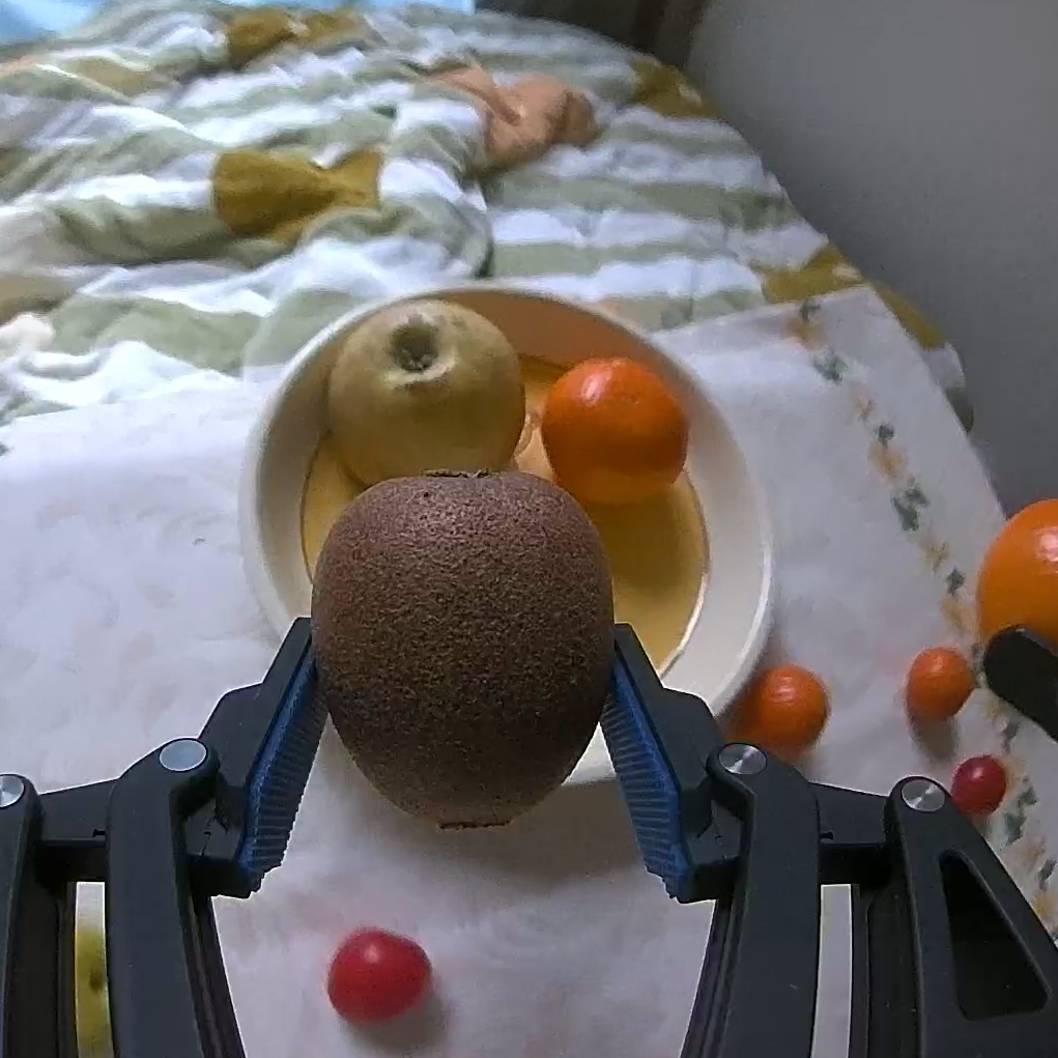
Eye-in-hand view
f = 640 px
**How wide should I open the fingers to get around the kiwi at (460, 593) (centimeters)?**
5cm

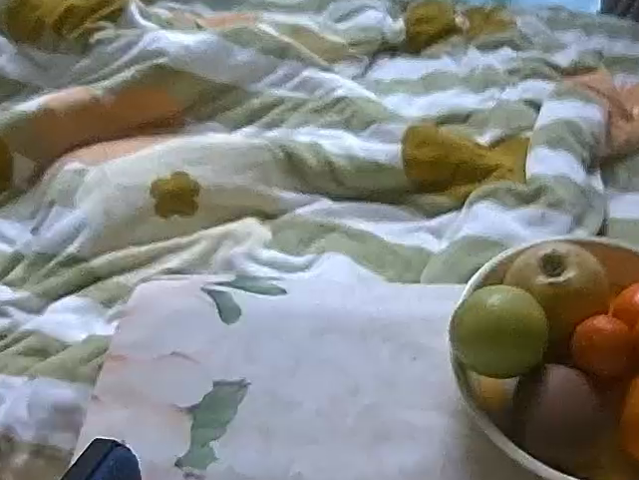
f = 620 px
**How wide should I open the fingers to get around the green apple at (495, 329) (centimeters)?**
6cm

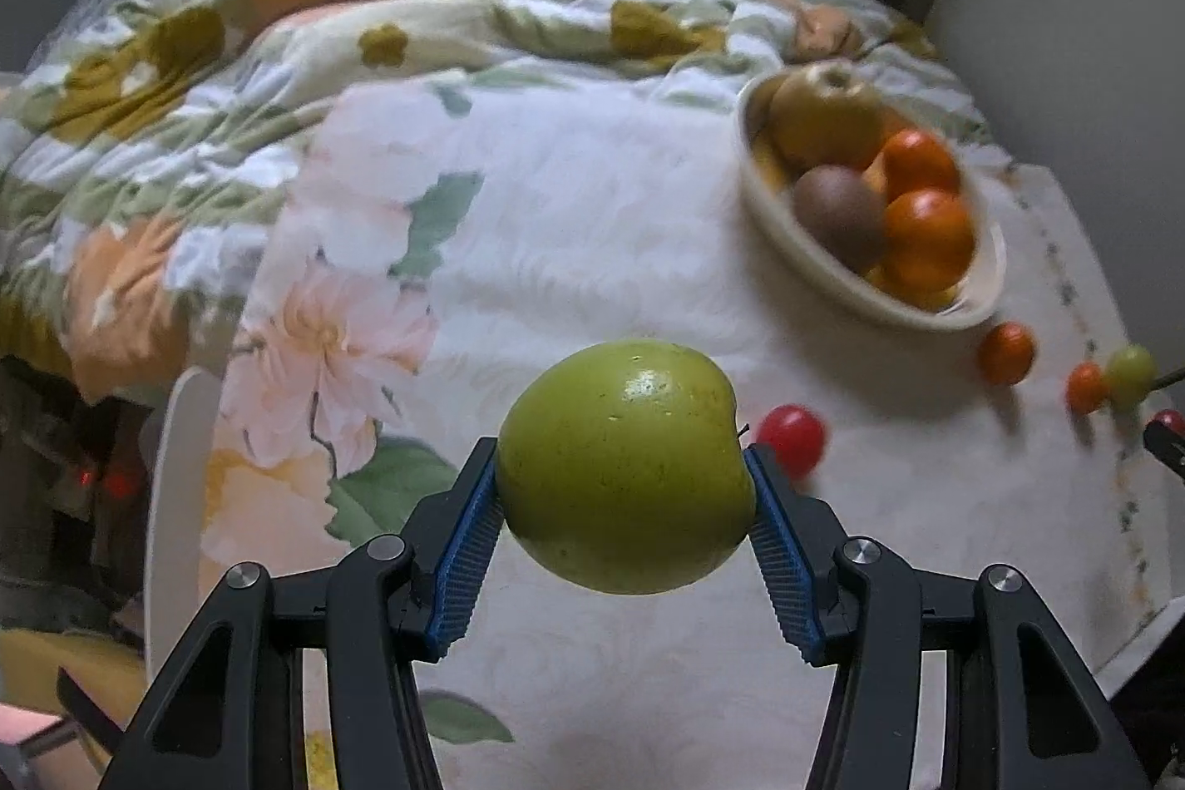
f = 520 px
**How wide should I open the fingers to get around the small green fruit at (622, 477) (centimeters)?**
5cm

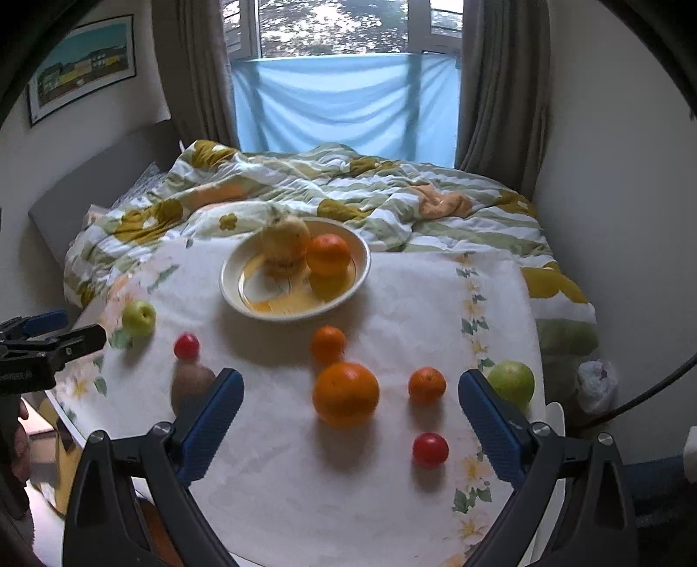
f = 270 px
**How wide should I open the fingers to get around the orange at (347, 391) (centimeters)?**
6cm

